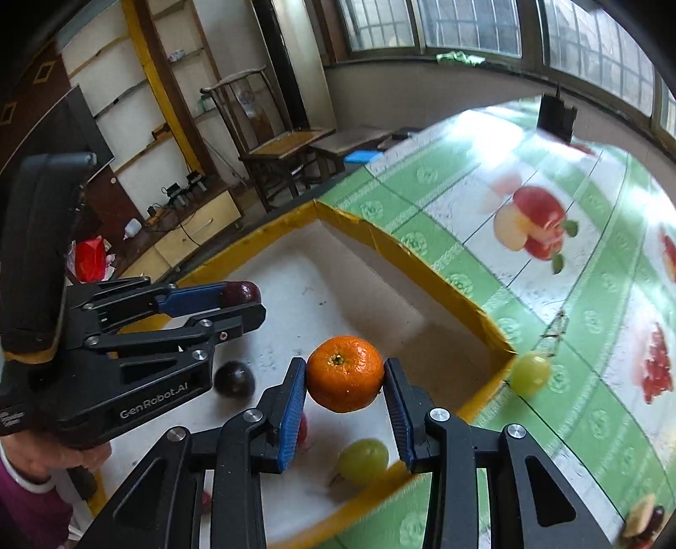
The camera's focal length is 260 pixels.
3D dist the orange at column 346, row 372 to the green grape at column 362, row 462 (cm) ... 4.8
depth reading for the orange (cm) ... 10.5
depth to the green grape at column 362, row 462 (cm) ... 10.6
